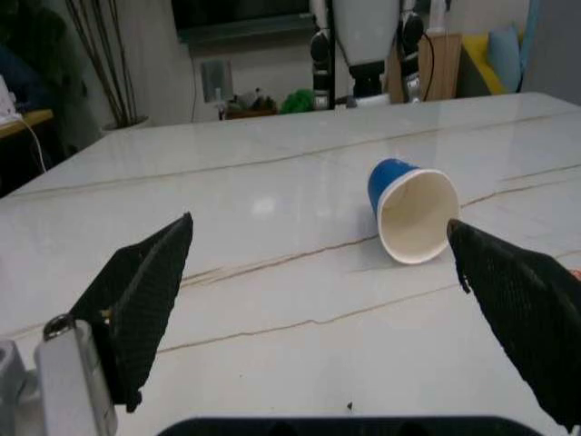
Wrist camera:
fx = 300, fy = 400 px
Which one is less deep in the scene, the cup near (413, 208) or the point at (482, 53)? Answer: cup near (413, 208)
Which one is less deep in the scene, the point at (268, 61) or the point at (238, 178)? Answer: point at (238, 178)
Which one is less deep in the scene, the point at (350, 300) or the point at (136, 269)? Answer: point at (136, 269)
